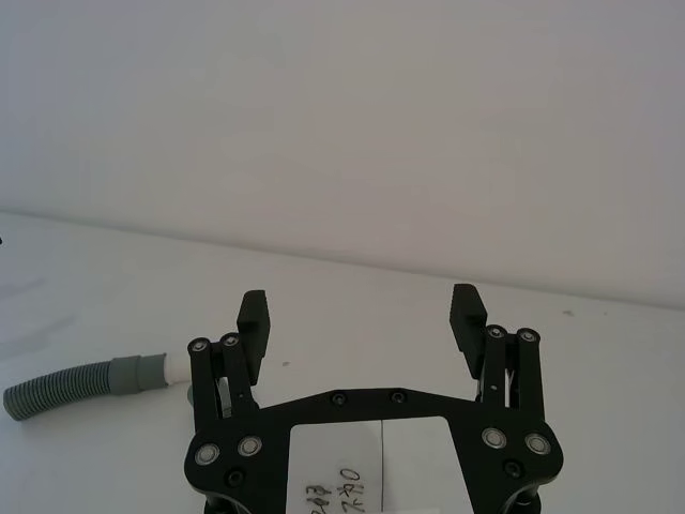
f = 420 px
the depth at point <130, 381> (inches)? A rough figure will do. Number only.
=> 11
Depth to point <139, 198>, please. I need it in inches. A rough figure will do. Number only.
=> 19
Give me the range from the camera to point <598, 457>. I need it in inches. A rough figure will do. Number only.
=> 11
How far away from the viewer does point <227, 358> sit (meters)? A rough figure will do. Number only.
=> 0.14
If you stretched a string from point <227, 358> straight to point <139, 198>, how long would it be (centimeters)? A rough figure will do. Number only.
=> 39
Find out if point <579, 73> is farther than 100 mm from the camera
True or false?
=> true
